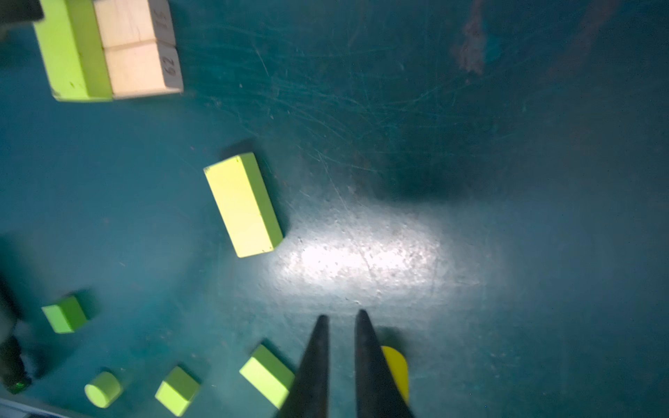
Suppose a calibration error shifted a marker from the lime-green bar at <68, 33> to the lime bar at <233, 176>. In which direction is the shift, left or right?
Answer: right
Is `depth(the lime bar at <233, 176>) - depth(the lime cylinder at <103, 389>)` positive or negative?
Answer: negative
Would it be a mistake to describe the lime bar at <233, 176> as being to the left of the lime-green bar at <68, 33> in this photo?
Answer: yes
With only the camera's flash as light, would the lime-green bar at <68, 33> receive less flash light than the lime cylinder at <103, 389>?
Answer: no
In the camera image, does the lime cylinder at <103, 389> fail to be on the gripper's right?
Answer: yes
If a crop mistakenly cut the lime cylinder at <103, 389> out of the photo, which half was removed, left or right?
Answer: left
